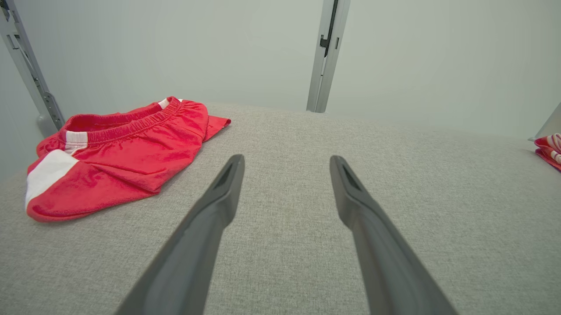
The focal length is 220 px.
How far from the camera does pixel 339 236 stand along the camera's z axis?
0.213 meters

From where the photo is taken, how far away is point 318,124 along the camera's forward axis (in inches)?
16.36

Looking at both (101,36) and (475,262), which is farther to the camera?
(101,36)

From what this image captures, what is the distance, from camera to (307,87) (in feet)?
2.561

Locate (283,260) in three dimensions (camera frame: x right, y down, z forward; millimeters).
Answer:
(2, 101, 192)

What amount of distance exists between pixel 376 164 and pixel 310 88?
0.528 meters

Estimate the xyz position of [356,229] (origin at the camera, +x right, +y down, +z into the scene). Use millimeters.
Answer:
(27, 29, 76)

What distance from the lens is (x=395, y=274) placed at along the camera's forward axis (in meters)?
0.055

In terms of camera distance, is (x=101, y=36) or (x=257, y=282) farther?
(x=101, y=36)

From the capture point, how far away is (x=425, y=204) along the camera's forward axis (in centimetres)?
25.7

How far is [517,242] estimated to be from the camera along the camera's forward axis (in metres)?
0.223

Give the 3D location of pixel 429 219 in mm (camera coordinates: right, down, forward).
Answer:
(169, 81, 238)

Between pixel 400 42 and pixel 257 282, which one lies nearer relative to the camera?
pixel 257 282

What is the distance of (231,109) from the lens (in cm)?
45.2

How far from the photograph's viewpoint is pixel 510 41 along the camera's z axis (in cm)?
68.0

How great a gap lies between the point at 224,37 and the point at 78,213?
0.654m

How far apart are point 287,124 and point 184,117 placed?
0.176 m

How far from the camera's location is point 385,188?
27.3 cm

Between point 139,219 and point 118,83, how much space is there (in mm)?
793

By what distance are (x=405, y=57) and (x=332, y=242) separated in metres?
0.749

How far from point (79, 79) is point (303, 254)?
102.5cm

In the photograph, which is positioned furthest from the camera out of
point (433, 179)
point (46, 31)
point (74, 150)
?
point (46, 31)

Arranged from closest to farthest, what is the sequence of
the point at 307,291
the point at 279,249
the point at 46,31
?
the point at 307,291, the point at 279,249, the point at 46,31
